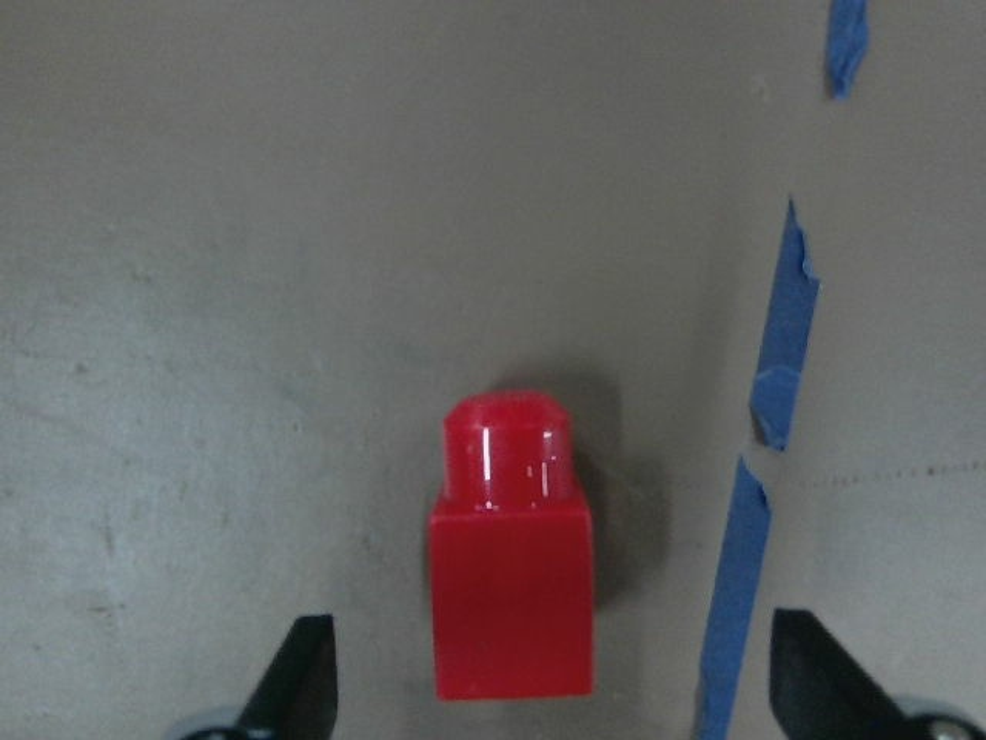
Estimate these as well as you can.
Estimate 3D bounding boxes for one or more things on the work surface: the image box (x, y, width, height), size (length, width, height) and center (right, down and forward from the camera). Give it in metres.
1. red block: [430, 392, 163, 308], [0.056, 0.030, 0.033], [0.004, 0.033, 0.151] m

